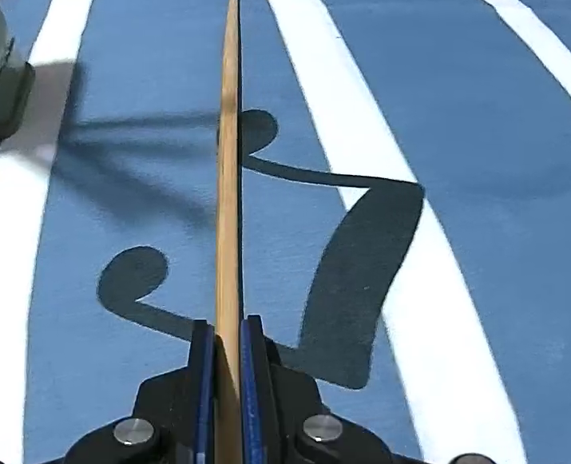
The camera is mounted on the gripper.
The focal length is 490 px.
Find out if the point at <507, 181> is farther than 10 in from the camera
No.
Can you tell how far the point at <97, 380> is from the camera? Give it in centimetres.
12.6 cm.
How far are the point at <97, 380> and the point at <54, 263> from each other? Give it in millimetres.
46 mm.
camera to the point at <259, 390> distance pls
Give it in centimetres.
8.4 cm.
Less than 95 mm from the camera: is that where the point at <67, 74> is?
No.
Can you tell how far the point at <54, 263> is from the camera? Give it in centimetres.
14.9 cm.
